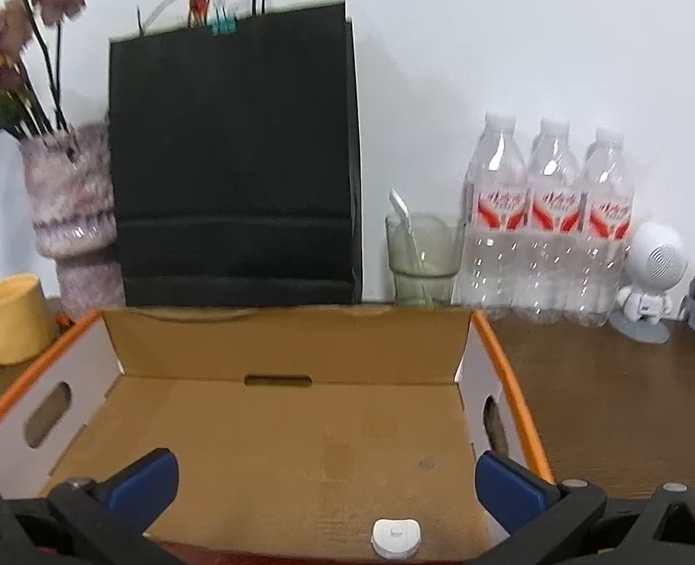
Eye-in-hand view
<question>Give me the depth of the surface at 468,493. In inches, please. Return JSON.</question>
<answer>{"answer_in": 10.6}</answer>
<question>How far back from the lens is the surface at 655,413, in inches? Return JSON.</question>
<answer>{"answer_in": 13.2}</answer>
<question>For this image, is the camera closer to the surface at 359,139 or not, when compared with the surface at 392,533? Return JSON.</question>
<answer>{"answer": false}</answer>
